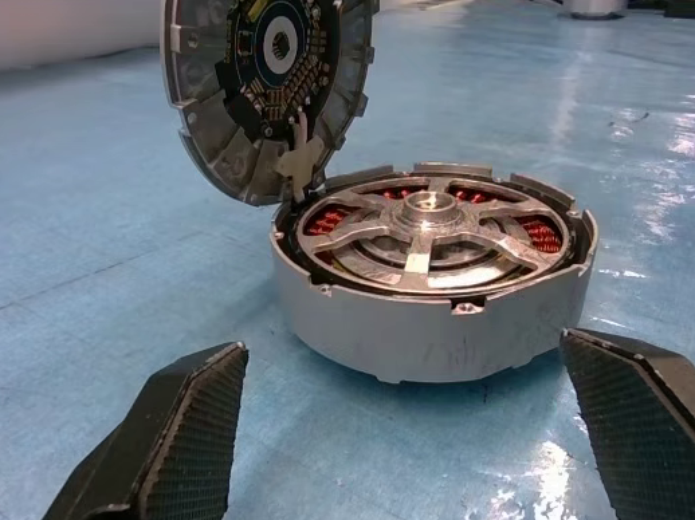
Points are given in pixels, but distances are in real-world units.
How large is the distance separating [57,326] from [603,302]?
16.7cm

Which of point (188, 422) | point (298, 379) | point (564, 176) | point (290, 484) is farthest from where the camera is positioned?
point (564, 176)

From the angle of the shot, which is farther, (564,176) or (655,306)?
(564,176)

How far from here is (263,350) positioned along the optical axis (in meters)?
0.146

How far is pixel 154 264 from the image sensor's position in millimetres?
187

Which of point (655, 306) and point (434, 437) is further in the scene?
point (655, 306)

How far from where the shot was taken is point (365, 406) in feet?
0.418

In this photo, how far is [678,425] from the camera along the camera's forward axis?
6.7cm

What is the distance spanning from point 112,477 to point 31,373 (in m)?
0.095

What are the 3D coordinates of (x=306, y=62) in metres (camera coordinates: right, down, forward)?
(-0.011, -0.056, 0.151)

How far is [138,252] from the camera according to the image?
19.5cm

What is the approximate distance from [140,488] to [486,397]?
9.1cm

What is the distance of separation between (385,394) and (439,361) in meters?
0.022

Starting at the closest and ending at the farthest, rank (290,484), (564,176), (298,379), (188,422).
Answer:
(188,422), (290,484), (298,379), (564,176)

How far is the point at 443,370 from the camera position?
117mm

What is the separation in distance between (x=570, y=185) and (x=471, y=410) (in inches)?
6.02

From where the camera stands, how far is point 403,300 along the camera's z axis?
0.110 metres

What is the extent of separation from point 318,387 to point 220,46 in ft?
0.275

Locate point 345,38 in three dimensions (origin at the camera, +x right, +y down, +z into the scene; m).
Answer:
(-0.001, -0.066, 0.159)

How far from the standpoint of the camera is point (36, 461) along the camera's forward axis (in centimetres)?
11.4

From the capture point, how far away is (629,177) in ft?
0.807

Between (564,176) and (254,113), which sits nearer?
(254,113)

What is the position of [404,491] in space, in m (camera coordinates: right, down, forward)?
(0.012, 0.048, 0.107)
